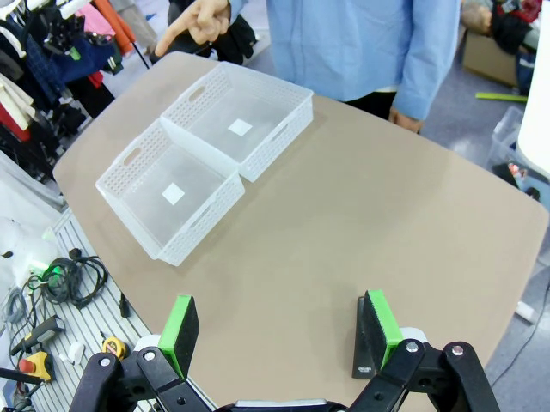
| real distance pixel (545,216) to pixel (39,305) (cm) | 130 |
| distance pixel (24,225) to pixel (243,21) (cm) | 231 |
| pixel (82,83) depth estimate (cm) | 159 |
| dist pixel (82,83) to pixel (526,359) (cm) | 282 |
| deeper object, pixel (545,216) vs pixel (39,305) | pixel (39,305) |
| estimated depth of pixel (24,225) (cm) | 155 |
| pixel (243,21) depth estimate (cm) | 231 |
